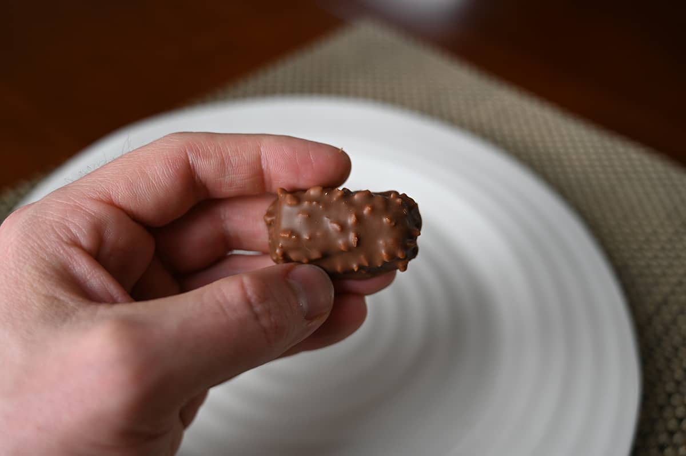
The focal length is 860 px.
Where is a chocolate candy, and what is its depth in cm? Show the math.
Pixel: (343, 230)
Edge pixels: (267, 225), (418, 234)
Span in pixels = √((418 − 267)² + (234 − 225)²) = 151 px
Actual span ≈ 4.2 cm
Distance = focal length × actual span ÷ span in pixels = 860 × 4.2 ÷ 151 = 23.9 cm
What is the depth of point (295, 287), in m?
0.229
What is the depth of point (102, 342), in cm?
19.9
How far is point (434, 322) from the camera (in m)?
0.288
